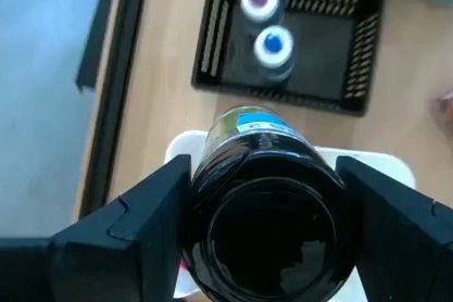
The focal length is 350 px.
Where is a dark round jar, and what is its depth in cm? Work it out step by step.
Position in the image: (259, 181)
Edge pixels: (191, 204), (349, 204)
Size in pixels = 349 − 191 = 158 px
Physical size ≈ 3.8 cm
Distance = focal length × physical size / size in pixels = 350 × 3.8 / 158 = 8.4 cm
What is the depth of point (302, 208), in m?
0.082
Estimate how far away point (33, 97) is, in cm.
128.6
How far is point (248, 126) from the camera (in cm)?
11.2
